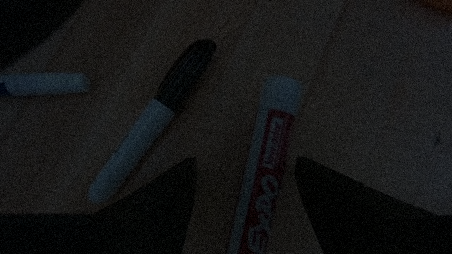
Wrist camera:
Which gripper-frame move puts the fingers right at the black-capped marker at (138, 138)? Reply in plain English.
The fingertips need to go 4.7cm to the left, 1.9cm up and 0.9cm back.
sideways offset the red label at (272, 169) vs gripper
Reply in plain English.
From here, 0.7cm to the right.
